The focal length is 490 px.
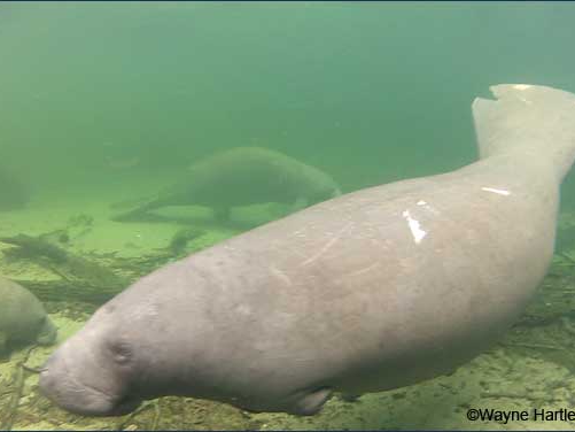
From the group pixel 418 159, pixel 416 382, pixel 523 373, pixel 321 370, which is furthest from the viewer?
pixel 418 159

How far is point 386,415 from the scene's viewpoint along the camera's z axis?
10.4 feet

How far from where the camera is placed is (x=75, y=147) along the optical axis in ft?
86.2

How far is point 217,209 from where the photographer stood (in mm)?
10992

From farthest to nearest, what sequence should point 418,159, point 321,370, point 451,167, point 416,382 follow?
point 418,159 > point 451,167 > point 416,382 > point 321,370

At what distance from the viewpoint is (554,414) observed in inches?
122

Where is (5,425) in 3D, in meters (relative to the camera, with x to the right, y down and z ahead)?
(-1.80, 1.34, 3.17)

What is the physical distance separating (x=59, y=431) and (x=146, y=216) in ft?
26.6

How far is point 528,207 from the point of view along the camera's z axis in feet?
10.5

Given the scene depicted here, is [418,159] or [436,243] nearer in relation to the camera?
[436,243]

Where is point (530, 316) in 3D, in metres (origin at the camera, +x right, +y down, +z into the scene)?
(2.17, 0.90, 4.31)

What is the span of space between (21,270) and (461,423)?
5.50 meters

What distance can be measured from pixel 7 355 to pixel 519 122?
15.9ft

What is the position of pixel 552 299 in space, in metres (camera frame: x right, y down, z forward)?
(2.60, 0.82, 4.73)

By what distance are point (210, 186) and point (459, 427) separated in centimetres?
861

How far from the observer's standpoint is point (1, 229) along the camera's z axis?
30.5 feet

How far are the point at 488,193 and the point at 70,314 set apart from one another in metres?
4.09

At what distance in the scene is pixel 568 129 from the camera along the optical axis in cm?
410

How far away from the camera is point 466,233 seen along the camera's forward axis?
111 inches

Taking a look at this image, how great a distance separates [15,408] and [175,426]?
116 centimetres

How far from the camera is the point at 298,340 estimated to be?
2296mm

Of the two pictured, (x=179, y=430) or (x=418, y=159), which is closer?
(x=179, y=430)

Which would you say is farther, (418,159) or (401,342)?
(418,159)
